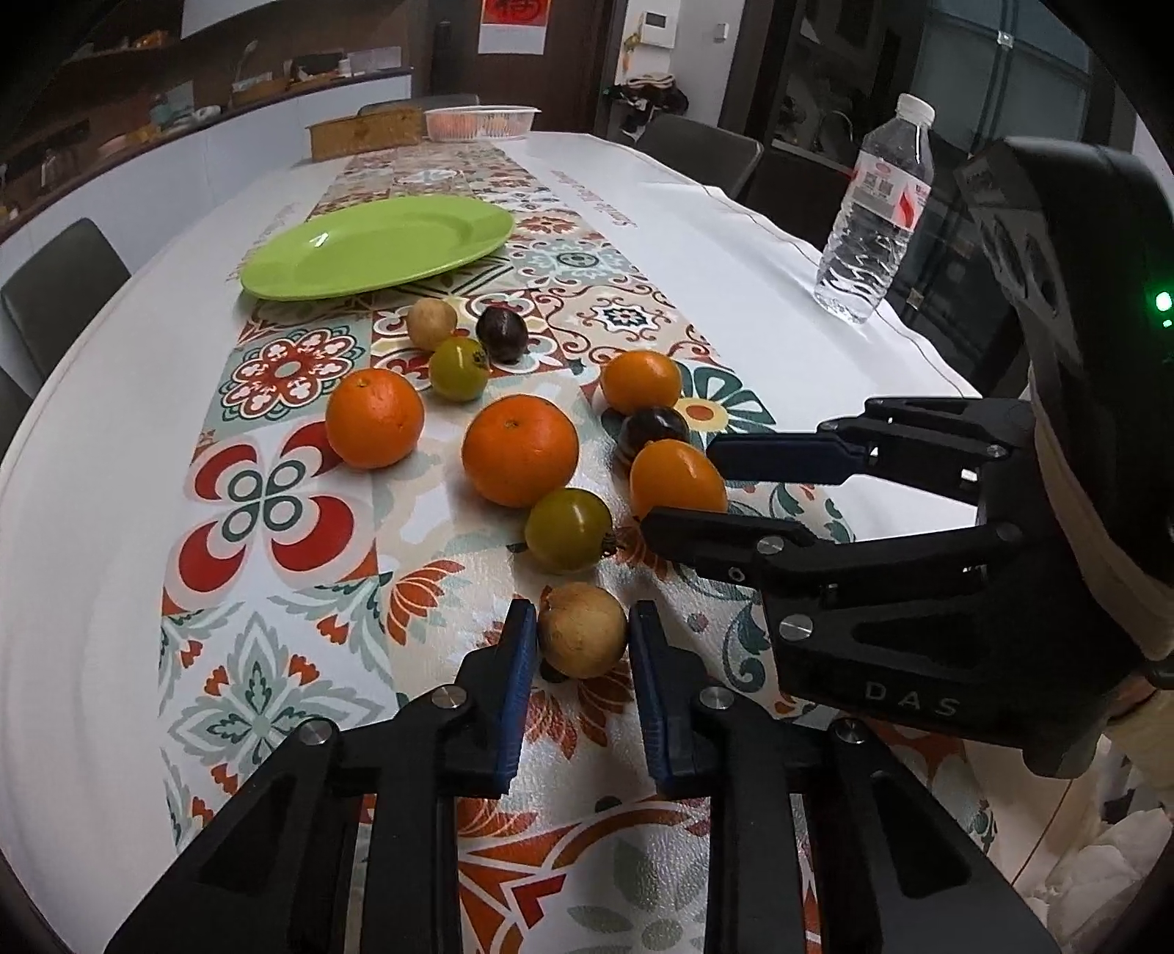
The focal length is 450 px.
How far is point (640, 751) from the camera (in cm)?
11.7
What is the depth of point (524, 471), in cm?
14.3
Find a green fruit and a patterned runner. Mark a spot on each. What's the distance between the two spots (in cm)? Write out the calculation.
Green fruit: at (569, 529), depth ~ 13.6 cm
Patterned runner: at (293, 557), depth ~ 13.9 cm
Difference in the image plane ~ 10.2 cm
Depth difference = 13.9 - 13.6 = 0.3 cm
Straight-line distance = sqrt(difference in the image plane**2 + depth difference**2) = sqrt(10.2**2 + 0.3**2) = 10.2 cm
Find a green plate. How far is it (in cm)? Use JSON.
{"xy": [382, 245], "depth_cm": 29.9}
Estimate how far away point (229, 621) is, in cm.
12.0
